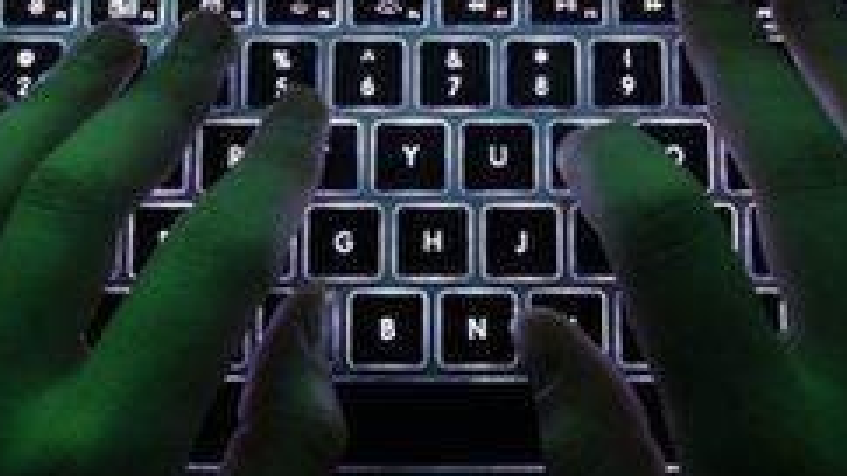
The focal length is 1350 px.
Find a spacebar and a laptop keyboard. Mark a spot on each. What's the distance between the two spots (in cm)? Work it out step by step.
Spacebar: pixel (428, 425), depth ≈ 27.8 cm
Laptop keyboard: pixel (393, 152), depth ≈ 29.1 cm
Offset in the image plane ≈ 5.6 cm
Depth offset = 29.1 − 27.8 = 1.3 cm
Distance = √(offset in the image plane² + depth offset²) = √(5.6² + 1.3²) = 5.7 cm
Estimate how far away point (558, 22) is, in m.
0.297
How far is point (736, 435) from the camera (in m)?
0.235
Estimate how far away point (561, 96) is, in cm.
29.4
